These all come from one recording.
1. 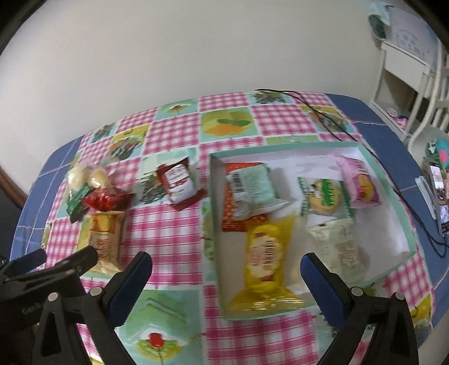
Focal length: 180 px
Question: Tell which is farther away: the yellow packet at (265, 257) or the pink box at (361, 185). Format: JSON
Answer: {"answer": "pink box"}

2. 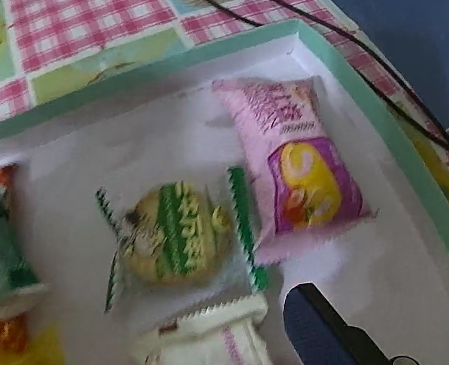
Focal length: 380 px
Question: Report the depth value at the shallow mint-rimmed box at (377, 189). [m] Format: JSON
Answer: {"answer_m": 0.218}

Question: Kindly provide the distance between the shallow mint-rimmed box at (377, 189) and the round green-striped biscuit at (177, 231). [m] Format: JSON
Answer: {"answer_m": 0.123}

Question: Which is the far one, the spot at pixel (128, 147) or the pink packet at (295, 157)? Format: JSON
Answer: {"answer": "spot at pixel (128, 147)"}

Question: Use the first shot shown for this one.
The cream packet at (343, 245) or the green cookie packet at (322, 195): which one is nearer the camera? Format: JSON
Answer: {"answer": "cream packet"}

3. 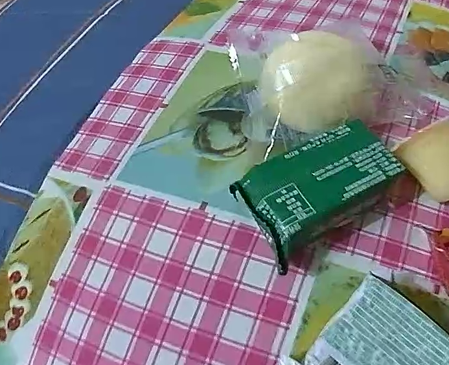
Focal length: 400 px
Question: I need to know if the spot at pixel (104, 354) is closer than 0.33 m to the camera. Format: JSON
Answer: {"answer": true}

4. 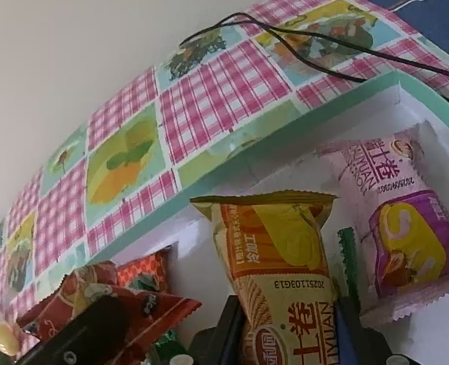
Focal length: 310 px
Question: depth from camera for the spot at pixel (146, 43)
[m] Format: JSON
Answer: {"answer_m": 0.401}

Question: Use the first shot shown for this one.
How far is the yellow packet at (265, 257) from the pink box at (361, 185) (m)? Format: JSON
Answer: {"answer_m": 0.180}

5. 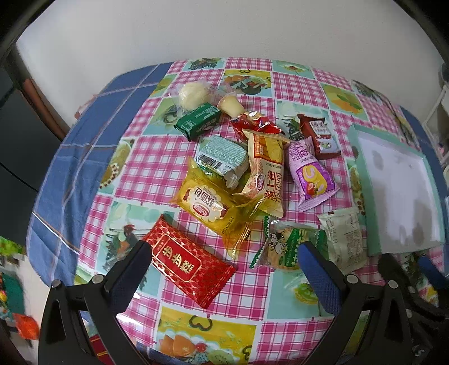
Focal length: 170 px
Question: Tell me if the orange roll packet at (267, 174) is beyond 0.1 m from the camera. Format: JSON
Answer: {"answer": true}

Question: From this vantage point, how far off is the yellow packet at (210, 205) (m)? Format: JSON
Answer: {"answer_m": 0.171}

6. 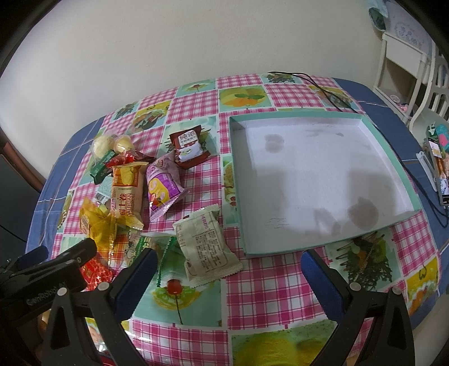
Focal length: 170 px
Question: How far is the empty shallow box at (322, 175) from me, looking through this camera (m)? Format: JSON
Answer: {"answer_m": 0.228}

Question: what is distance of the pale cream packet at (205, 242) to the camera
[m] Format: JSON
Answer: {"answer_m": 0.190}

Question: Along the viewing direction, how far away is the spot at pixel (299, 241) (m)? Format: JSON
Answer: {"answer_m": 0.189}

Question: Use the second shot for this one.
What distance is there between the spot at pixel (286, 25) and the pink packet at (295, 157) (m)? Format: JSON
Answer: {"answer_m": 0.109}

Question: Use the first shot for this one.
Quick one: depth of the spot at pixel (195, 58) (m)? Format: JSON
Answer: {"answer_m": 0.392}

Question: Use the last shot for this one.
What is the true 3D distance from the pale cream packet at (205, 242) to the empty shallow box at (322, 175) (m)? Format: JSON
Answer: {"answer_m": 0.191}

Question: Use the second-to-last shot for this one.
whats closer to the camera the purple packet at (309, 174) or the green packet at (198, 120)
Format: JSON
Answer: {"answer": "purple packet"}

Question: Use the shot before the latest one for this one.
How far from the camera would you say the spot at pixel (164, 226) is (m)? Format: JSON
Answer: {"answer_m": 0.205}

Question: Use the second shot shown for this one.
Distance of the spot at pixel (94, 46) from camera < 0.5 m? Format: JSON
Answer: {"answer": true}

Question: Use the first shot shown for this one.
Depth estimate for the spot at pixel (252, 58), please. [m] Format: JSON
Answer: {"answer_m": 0.403}

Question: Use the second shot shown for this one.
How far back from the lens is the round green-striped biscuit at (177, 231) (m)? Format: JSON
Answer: {"answer_m": 0.178}

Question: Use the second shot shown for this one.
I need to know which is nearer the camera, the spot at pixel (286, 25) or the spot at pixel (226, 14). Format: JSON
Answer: {"answer": "spot at pixel (286, 25)"}

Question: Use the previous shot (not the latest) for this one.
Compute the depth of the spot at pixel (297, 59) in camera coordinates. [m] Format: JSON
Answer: {"answer_m": 0.361}

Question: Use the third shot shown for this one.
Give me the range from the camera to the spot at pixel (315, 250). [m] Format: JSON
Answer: {"answer_m": 0.184}

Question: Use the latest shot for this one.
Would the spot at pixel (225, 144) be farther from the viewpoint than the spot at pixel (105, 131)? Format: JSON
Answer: {"answer": false}

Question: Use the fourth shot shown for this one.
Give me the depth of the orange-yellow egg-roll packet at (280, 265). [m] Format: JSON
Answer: {"answer_m": 0.107}

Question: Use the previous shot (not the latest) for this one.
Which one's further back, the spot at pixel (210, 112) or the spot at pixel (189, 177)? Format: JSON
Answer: {"answer": "spot at pixel (210, 112)"}

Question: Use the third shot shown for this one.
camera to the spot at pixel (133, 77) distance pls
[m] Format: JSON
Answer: {"answer_m": 0.277}

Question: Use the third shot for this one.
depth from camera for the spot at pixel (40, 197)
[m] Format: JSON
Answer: {"answer_m": 0.231}

